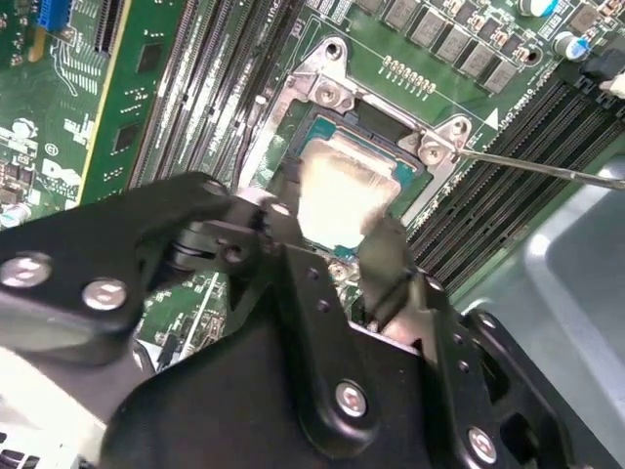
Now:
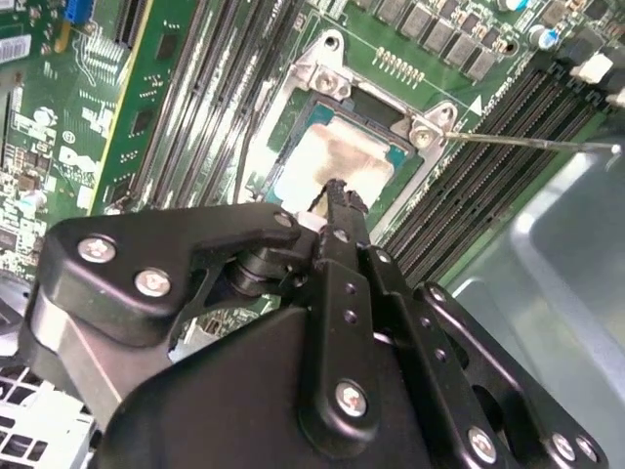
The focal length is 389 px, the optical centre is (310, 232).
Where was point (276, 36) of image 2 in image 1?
[272, 43]
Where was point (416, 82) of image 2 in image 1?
[426, 94]
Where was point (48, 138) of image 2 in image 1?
[29, 150]
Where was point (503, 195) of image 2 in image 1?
[518, 214]
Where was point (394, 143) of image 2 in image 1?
[401, 159]
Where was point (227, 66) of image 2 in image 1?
[218, 76]
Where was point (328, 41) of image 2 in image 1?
[330, 49]
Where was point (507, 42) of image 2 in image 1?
[529, 50]
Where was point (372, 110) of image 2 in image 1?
[378, 124]
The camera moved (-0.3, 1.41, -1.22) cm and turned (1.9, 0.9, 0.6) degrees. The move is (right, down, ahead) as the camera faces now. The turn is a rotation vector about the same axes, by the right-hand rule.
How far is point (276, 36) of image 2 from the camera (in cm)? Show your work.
Match in image 1: (272, 43)
Lens distortion: small
Without the rotation = (272, 43) rotated by (-1.9, -0.9, -0.6) degrees = (265, 59)
Disparity in y = 59 - 36 = 23 px
Pixels from centre = 59 - 232 = -173 px
Depth = (focal length * move down - pixels from centre * move ahead) / disparity = (389 * 1.41 - (-173) * (-1.22)) / 23 = (548.49 - 211.06) / 23 = 337.43 / 23 = 14.7 cm
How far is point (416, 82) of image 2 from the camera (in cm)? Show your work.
Match in image 1: (426, 94)
Lens distortion: small
Without the rotation = (426, 94) rotated by (-1.9, -0.9, -0.6) degrees = (417, 108)
Disparity in y = 108 - 82 = 26 px
Pixels from centre = 108 - 232 = -124 px
Depth = (focal length * move down - pixels from centre * move ahead) / disparity = (389 * 1.41 - (-124) * (-1.22)) / 26 = (548.49 - 151.28) / 26 = 397.21 / 26 = 15.3 cm
